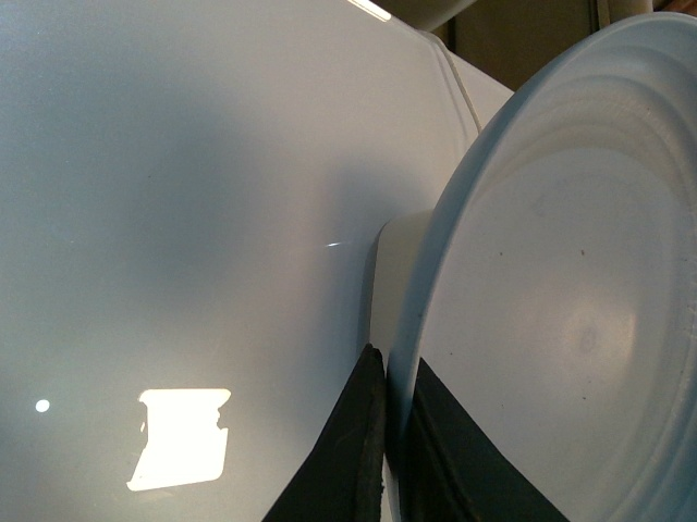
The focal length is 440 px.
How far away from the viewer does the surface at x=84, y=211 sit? Roughly 12.6 inches
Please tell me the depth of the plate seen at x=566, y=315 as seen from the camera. Roughly 5.7 inches
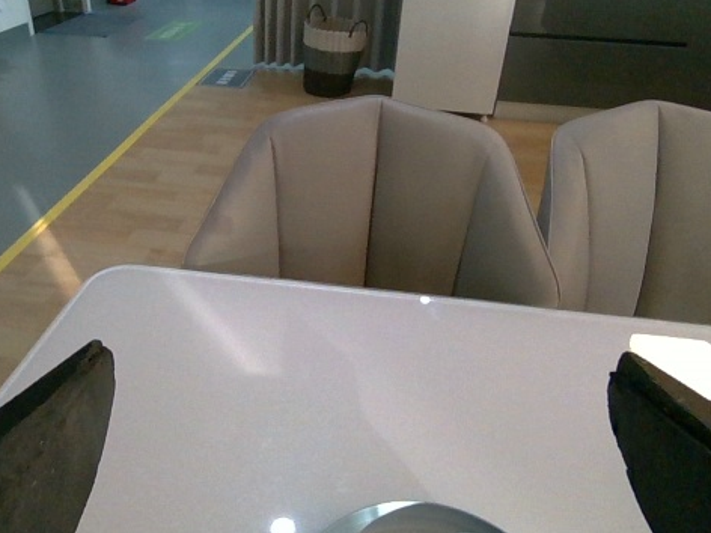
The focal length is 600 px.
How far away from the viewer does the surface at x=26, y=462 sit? Roughly 2.8 inches
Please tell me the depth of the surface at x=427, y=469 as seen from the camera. Roughly 20.7 inches
